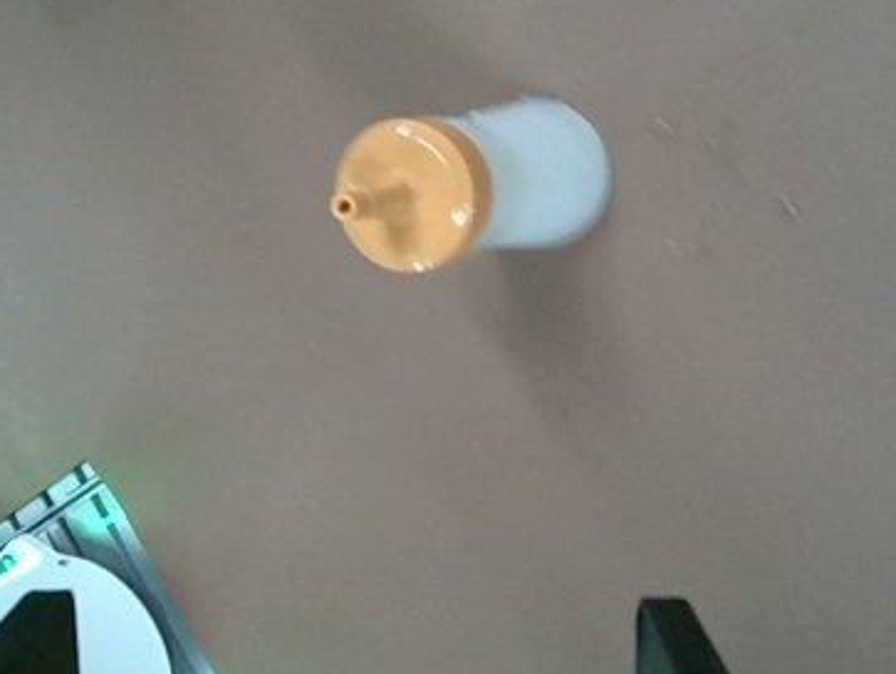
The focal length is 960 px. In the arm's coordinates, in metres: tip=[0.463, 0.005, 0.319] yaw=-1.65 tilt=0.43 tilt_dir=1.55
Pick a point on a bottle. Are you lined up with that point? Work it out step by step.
Bottle: pixel (486, 182)
Where the gripper would land: (681, 301)
Gap right in the image ≈ -0.044 m
Gap up in the image ≈ 0.065 m
Image right, in the arm's axes = (cos(yaw), sin(yaw)) = (cos(-1.65), sin(-1.65)) = (-0.079, -0.997)
Image up, in the arm's axes = (-sin(yaw), cos(yaw)) = (0.997, -0.079)
Move = gap right · image right + gap up · image up = -0.044 · (-0.079, -0.997) + 0.065 · (0.997, -0.079) = (0.068, 0.039) m
New position = tip + move = (0.463, 0.005) + (0.068, 0.039) = (0.531, 0.044) m
Length of the move = √(0.068² + 0.039²) = 0.078 m
Lined up (within 0.02 m)? 0.078 ≥ 0.02, so no
